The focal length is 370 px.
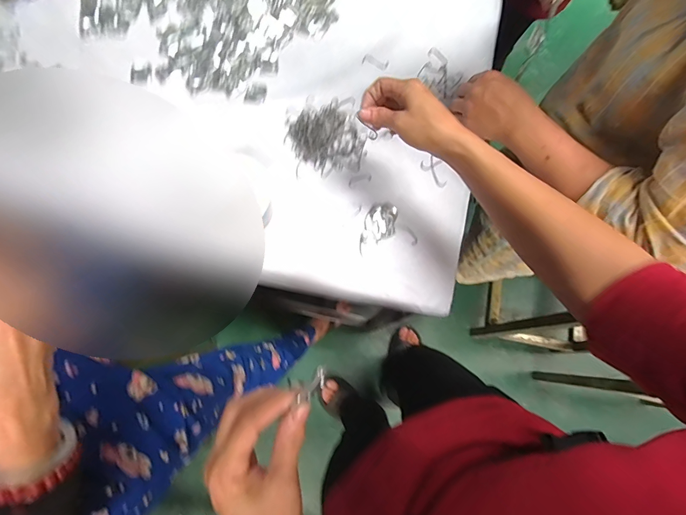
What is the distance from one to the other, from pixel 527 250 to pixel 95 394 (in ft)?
1.96

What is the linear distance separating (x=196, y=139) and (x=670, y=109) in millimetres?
598

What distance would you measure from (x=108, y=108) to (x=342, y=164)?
375 millimetres

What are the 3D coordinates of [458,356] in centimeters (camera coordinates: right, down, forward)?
(40.1, 34.5, 129.3)

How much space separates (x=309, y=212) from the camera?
53.5cm

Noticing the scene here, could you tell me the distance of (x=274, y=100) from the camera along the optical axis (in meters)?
0.57

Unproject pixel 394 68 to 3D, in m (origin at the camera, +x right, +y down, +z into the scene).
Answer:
(0.083, -0.304, 0.599)

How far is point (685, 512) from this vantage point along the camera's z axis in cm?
15.0

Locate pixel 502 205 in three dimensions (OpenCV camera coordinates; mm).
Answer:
(158, -51, 367)

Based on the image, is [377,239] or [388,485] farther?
[377,239]

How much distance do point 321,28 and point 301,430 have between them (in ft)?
2.00

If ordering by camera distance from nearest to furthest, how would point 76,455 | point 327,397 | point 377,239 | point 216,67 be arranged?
point 76,455, point 377,239, point 216,67, point 327,397

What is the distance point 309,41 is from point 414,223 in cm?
35.2

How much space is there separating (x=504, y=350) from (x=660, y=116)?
3.443 ft

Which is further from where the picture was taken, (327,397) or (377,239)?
(327,397)

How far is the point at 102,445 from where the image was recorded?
49.0 centimetres

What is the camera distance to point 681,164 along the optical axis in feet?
1.11

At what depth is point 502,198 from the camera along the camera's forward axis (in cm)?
36.4

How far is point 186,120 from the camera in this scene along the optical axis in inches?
22.83

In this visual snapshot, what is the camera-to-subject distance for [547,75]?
65.34 inches

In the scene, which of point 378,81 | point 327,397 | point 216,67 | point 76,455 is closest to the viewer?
point 76,455

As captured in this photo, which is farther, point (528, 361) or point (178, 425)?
point (528, 361)

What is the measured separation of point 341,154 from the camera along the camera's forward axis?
1.824 ft
